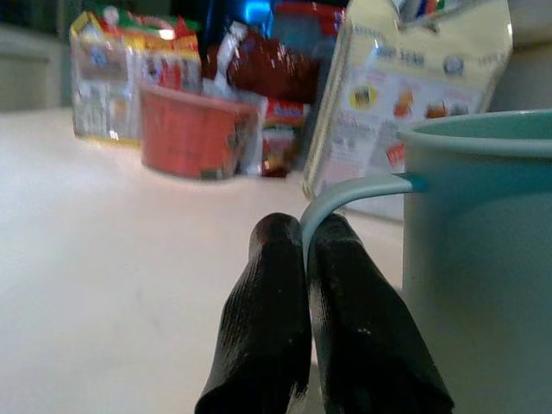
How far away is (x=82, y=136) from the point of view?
1.376 ft

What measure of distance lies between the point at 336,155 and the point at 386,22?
0.447 feet

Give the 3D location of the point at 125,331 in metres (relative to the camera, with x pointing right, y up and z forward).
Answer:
(-0.062, -0.053, 0.144)

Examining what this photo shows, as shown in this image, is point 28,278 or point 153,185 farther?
point 153,185

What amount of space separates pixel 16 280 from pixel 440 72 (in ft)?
1.138

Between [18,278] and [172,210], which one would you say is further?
[172,210]

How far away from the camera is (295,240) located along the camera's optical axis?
0.081 m

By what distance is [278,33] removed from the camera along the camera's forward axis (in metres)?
0.482

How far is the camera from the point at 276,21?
1.579 feet

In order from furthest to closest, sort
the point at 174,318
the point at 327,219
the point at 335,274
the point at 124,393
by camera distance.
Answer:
the point at 174,318 > the point at 124,393 > the point at 327,219 > the point at 335,274

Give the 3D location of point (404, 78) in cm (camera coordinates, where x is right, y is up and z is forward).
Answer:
(11.9, 11.6, 32.1)

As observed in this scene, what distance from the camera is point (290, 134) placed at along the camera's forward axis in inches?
16.88

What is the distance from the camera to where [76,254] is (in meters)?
0.189

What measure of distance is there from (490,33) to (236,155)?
272 millimetres

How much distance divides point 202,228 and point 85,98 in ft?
0.866

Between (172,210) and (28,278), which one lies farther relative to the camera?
(172,210)

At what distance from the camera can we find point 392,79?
0.323m

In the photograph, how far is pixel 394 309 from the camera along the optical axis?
0.205ft

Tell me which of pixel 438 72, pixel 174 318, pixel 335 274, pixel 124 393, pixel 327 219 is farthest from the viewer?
pixel 438 72

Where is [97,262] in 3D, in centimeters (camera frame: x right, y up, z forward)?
(-9.5, -3.1, 18.6)

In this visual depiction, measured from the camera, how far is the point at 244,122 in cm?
36.7

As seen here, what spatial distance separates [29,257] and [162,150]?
191mm

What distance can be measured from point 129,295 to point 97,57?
13.16 inches
